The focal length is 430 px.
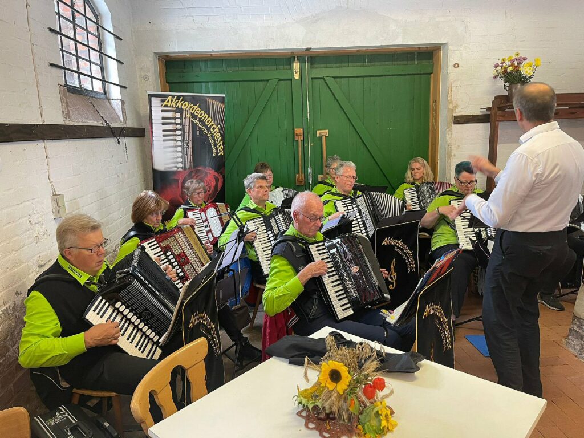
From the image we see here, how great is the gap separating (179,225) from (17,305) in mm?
1144

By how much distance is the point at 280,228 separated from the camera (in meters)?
3.46

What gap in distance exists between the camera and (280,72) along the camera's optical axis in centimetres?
501

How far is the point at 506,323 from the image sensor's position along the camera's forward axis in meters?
2.38

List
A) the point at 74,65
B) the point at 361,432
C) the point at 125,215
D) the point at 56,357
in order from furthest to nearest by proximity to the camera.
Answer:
the point at 125,215 → the point at 74,65 → the point at 56,357 → the point at 361,432

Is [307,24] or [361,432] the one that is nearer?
[361,432]

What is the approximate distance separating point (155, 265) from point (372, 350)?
1.36 metres

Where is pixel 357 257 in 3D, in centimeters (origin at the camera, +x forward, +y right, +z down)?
(252, 38, 23)

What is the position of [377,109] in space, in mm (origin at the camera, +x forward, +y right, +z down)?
(5191, 1044, -1328)

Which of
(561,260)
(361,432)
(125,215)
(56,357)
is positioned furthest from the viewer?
(125,215)

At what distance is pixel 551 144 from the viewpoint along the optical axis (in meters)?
2.12

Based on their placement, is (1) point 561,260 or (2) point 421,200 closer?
(1) point 561,260

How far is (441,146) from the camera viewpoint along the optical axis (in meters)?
5.11

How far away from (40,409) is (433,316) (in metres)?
2.26

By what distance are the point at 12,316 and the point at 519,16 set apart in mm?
5470

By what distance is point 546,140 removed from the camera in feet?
6.98

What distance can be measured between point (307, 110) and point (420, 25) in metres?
1.55

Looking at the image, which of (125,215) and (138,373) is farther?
(125,215)

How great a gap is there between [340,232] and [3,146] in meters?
2.03

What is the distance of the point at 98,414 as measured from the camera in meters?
2.15

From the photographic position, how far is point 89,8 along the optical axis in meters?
3.75

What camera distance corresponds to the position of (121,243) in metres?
2.92

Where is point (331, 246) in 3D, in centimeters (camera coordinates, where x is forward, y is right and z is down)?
(245, 23, 16)
